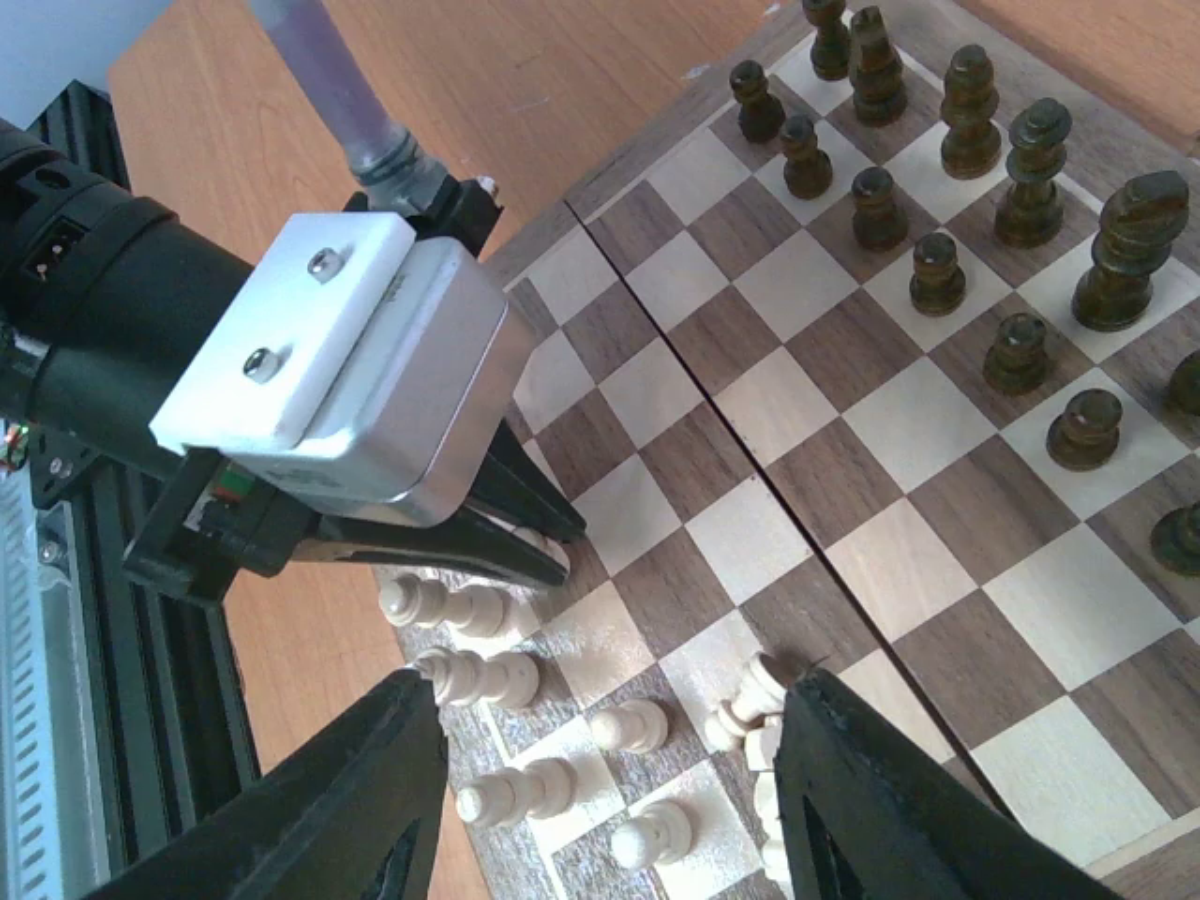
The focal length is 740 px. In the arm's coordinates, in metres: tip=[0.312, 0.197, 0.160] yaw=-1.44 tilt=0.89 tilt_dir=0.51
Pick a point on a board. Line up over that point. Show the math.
Board: at (784, 450)
Where the gripper would land: (799, 716)
Gap right in the picture ≈ 0.002 m
Gap up in the picture ≈ 0.076 m
Picture right, in the arm's axes = (cos(yaw), sin(yaw)) = (cos(-1.44), sin(-1.44)) = (0.130, -0.991)
Picture up, in the arm's axes = (-sin(yaw), cos(yaw)) = (0.991, 0.130)
Move = gap right × picture right + gap up × picture up = 0.002 × (0.130, -0.991) + 0.076 × (0.991, 0.130) = (0.076, 0.008) m
Target = tip + move = (0.312, 0.197) + (0.076, 0.008) = (0.388, 0.205) m
Distance to move = √(0.076² + 0.008²) = 0.076 m
Lined up before moving (within 0.02 m)? 0.076 ≥ 0.02, so no
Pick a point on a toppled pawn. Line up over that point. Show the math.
Toppled pawn: at (1084, 435)
Where the gripper would land: (799, 716)
Gap right in the picture ≈ 0.076 m
Gap up in the picture ≈ 0.062 m
Picture right, in the arm's axes = (cos(yaw), sin(yaw)) = (cos(-1.44), sin(-1.44)) = (0.130, -0.991)
Picture up, in the arm's axes = (-sin(yaw), cos(yaw)) = (0.991, 0.130)
Move = gap right × picture right + gap up × picture up = 0.076 × (0.130, -0.991) + 0.062 × (0.991, 0.130) = (0.071, -0.067) m
Target = tip + move = (0.312, 0.197) + (0.071, -0.067) = (0.383, 0.130) m
Distance to move = √(0.071² + (-0.067)²) = 0.098 m
Lined up before moving (within 0.02 m)? 0.098 ≥ 0.02, so no
